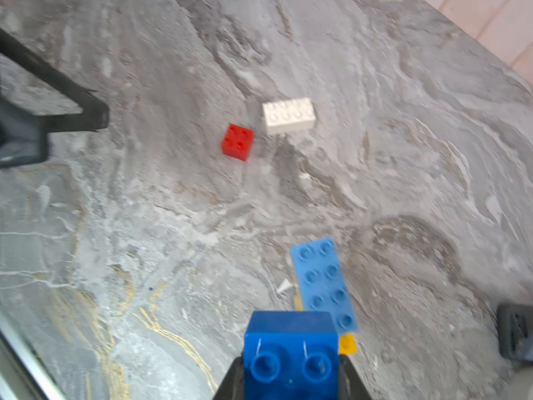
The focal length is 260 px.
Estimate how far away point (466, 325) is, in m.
0.30
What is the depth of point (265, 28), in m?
0.40
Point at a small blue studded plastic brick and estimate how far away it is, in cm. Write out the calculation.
Position in the image: (323, 291)
Opposite edges: (300, 295), (345, 282)
Size in pixels = √((345 − 300)² + (295 − 282)²) = 47 px
Real size ≈ 3.5 cm
Depth = focal length × real size ÷ size in pixels = 260 × 3.5 ÷ 47 = 19.4 cm
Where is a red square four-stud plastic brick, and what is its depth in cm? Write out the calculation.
Position in the image: (237, 142)
Opposite edges: (224, 137), (250, 146)
Size in pixels = √((250 − 224)² + (146 − 137)²) = 28 px
Real size ≈ 3.4 cm
Depth = focal length × real size ÷ size in pixels = 260 × 3.4 ÷ 28 = 31.6 cm
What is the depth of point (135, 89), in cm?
35.1
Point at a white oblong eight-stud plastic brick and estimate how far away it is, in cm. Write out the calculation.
Position in the image: (288, 115)
Opposite edges: (264, 119), (314, 112)
Size in pixels = √((314 − 264)² + (119 − 112)²) = 50 px
Real size ≈ 6.5 cm
Depth = focal length × real size ÷ size in pixels = 260 × 6.5 ÷ 50 = 33.8 cm
